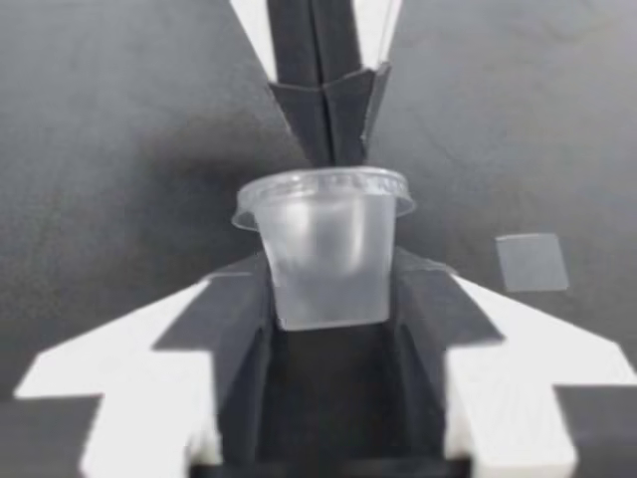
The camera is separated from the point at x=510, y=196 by 19cm.
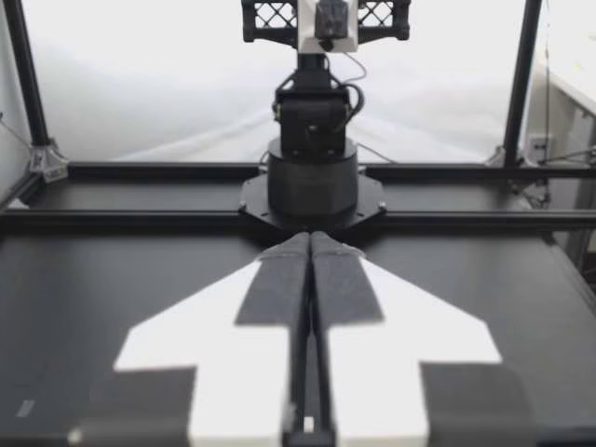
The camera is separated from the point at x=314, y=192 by 77cm.
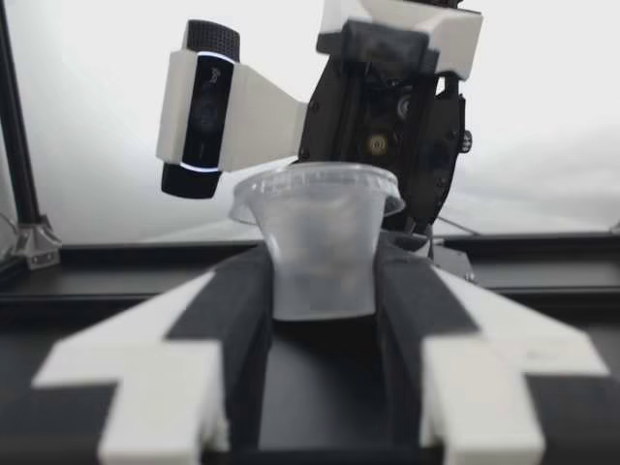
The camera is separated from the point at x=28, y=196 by 78cm.
